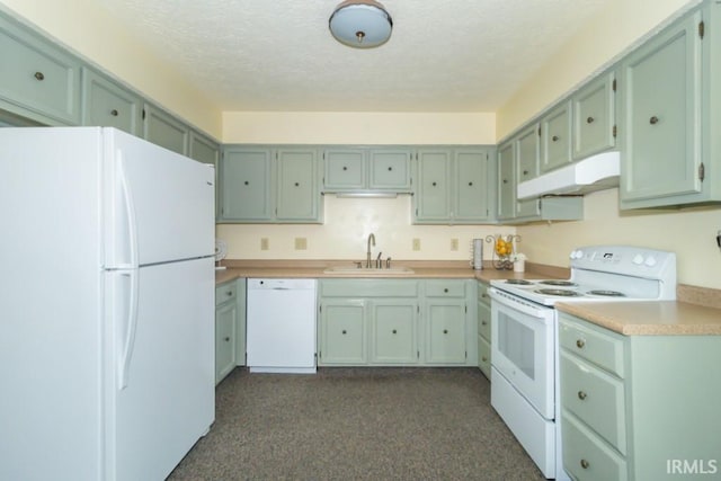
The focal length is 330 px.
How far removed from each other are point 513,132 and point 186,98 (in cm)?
272

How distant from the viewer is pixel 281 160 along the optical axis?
319cm

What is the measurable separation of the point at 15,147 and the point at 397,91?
8.15ft

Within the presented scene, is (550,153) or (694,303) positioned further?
(550,153)

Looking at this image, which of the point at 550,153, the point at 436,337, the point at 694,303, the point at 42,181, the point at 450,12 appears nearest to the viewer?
the point at 42,181

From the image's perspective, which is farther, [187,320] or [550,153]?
[550,153]

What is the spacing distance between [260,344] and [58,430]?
5.40 feet

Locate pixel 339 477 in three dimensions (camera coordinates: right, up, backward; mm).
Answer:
(-105, -1190, -1658)

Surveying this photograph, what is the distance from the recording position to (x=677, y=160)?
4.15 feet

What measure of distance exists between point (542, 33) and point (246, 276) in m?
2.79

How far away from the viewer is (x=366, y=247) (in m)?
3.42

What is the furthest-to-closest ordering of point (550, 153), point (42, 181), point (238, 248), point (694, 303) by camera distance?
point (238, 248), point (550, 153), point (694, 303), point (42, 181)

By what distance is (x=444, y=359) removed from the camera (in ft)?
9.46

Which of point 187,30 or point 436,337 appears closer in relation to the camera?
point 187,30

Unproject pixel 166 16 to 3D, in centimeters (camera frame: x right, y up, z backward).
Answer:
(-112, 130, -191)

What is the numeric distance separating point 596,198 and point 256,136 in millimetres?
2987

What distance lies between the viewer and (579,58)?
2.05m

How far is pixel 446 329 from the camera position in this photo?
114 inches

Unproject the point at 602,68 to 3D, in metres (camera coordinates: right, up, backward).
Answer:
(1.22, 0.87, -1.66)

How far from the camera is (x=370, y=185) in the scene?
3.18m

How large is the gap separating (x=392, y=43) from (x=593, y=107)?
1.25 metres

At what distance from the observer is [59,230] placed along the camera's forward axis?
4.07 feet

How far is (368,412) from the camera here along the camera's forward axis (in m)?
2.25
